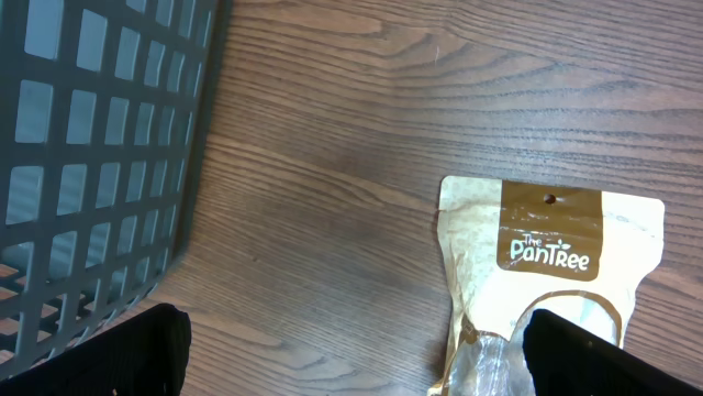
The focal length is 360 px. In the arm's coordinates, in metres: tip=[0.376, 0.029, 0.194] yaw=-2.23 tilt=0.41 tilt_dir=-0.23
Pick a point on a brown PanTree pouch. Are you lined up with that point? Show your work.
Brown PanTree pouch: pixel (553, 248)
Spot straight below the gripper: (396, 220)
Offset right in the image ≈ 0.110 m
Offset up in the image ≈ -0.012 m
Image right, in the arm's axes = (cos(yaw), sin(yaw)) = (cos(-2.23), sin(-2.23)) = (-0.612, -0.790)
Image up, in the arm's axes = (-sin(yaw), cos(yaw)) = (0.790, -0.612)
Move = offset right × image right + offset up × image up = 0.110 × (-0.612, -0.790) + (-0.012) × (0.790, -0.612) = (-0.077, -0.080) m
New position = tip + move = (0.376, 0.029) + (-0.077, -0.080) = (0.299, -0.051) m
Distance to move = √((-0.077)² + (-0.080)²) = 0.111 m
Lined up (within 0.02 m)? 0.111 ≥ 0.02, so no
